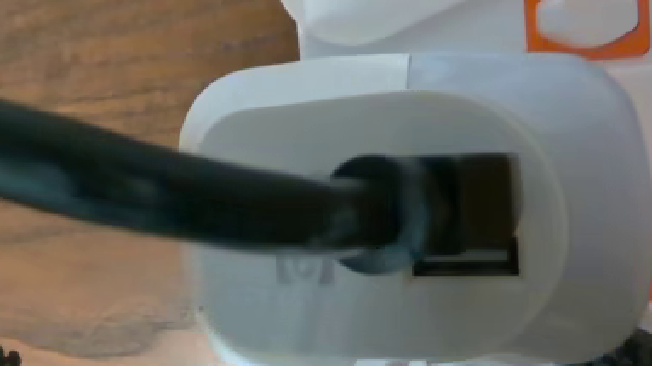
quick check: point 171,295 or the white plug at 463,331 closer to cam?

the white plug at 463,331

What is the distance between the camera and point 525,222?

7.1 centimeters

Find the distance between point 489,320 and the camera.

7.4 centimeters

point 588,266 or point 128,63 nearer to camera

point 588,266

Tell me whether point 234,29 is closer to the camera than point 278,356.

no

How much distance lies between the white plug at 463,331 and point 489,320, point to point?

0.4 centimeters

